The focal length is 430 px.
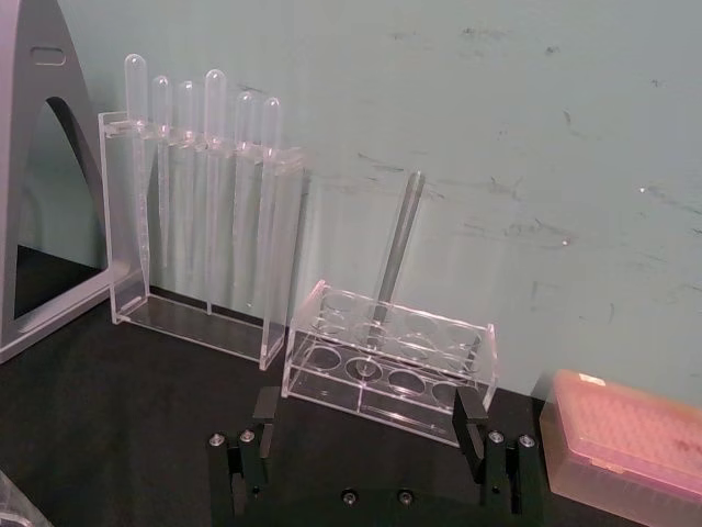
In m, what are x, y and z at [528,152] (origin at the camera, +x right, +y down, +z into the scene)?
(0.135, -0.084, 0.323)

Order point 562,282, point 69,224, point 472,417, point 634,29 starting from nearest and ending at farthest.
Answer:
point 472,417 → point 634,29 → point 562,282 → point 69,224

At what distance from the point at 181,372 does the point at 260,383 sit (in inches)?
2.60

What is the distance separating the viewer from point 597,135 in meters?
0.306

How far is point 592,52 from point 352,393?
30.5cm

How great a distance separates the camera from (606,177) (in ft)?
1.034

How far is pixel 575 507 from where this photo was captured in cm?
30.2

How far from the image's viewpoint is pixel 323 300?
39.9 cm

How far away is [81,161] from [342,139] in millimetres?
232

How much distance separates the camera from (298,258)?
0.414 m

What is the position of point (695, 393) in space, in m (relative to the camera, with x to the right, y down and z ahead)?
(0.293, 0.109, 0.360)

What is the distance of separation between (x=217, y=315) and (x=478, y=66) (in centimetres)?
32.0

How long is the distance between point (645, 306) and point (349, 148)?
0.271 metres

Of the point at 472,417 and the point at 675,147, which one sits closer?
the point at 472,417

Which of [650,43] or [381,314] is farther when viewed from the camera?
[381,314]

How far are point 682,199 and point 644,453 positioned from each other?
7.08 inches

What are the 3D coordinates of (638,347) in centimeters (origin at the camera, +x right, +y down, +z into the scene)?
(24.3, 7.0, 35.8)

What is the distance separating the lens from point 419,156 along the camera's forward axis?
0.346 m

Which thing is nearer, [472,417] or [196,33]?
[472,417]

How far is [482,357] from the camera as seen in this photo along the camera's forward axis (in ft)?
1.235

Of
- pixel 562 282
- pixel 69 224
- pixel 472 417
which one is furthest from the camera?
pixel 69 224

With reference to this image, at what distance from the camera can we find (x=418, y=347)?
39.3 cm

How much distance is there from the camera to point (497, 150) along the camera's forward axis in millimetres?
328
